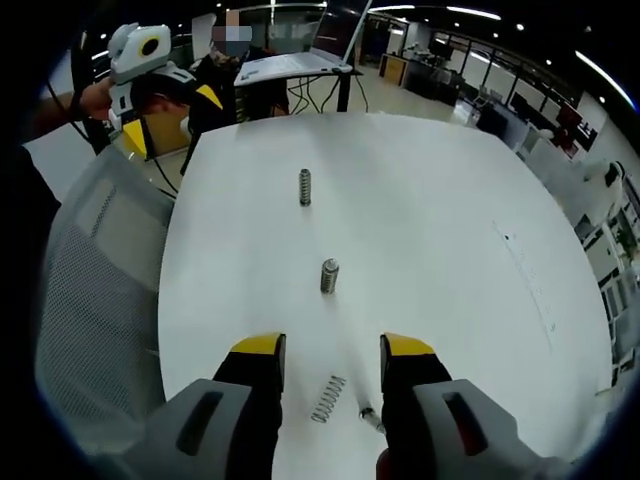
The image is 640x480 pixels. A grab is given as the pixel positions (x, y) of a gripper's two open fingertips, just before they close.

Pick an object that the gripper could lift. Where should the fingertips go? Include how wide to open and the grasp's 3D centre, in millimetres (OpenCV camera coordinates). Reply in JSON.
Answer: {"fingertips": [[314, 277], [343, 282]], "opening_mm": 29, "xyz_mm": [1, 36, 210]}

